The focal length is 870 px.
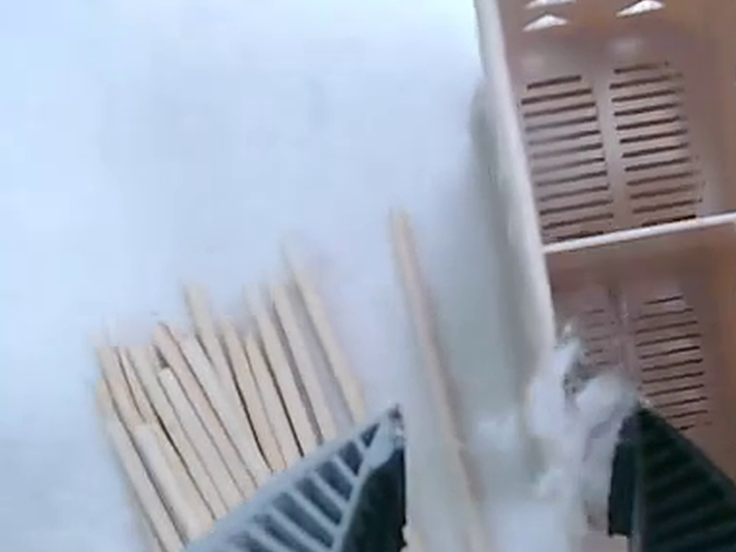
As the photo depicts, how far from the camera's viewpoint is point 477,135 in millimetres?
266

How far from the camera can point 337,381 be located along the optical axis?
0.274 meters

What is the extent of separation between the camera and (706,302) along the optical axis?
257 mm

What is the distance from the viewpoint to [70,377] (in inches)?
11.23

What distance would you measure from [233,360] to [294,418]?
2.6cm

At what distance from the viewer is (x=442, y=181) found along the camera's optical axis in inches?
10.54

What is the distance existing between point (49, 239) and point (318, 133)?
0.296 ft

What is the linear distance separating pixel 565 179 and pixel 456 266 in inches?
1.69

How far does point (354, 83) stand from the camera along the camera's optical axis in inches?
10.53

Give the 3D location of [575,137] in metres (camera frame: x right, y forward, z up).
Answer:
(0.064, 0.263, 0.043)

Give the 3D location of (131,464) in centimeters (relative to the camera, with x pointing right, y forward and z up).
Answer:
(-7.4, 28.2, -5.9)

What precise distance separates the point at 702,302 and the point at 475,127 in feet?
0.286

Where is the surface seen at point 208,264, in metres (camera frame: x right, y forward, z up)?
(-0.050, 0.278, 0.004)

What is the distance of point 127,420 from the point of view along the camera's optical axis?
0.919 ft

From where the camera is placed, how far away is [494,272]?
26.8 centimetres

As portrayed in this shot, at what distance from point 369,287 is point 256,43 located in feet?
0.268

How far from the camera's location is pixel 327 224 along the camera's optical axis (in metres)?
0.272

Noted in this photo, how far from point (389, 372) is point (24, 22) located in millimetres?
153
